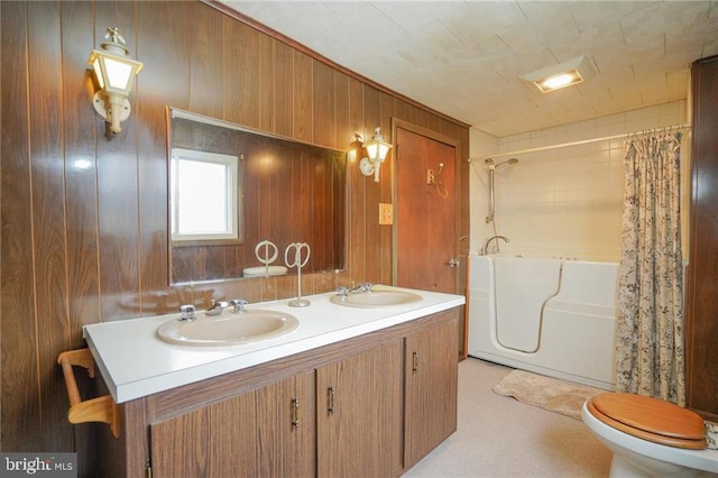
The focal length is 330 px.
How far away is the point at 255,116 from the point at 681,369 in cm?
306

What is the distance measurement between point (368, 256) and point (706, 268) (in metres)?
2.15

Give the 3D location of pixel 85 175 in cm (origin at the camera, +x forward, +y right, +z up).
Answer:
(124, -102, 24)

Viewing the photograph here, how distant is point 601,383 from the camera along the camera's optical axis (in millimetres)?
2568

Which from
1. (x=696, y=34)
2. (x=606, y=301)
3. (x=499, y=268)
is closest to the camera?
(x=696, y=34)

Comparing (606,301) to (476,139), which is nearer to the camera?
(606,301)

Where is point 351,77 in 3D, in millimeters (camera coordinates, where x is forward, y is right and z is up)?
(2199, -48, 1062)

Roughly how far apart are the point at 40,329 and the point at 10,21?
1041 millimetres

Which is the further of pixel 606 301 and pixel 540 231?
pixel 540 231

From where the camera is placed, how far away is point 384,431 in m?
1.46

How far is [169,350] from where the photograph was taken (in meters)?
1.00

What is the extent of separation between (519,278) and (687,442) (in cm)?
177

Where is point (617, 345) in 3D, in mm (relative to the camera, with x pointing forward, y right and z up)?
(2441, 1895, -777)

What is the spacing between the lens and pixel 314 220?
2.00m

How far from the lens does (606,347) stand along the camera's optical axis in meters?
2.53

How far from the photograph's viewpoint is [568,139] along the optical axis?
3.41 metres

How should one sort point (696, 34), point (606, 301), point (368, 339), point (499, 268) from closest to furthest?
1. point (368, 339)
2. point (696, 34)
3. point (606, 301)
4. point (499, 268)

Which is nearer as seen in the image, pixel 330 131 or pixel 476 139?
pixel 330 131

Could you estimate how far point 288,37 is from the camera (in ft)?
5.94

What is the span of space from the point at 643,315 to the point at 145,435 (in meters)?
2.92

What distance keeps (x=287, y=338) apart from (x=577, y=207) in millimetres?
3363

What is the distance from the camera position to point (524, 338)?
297cm

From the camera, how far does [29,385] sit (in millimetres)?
1143
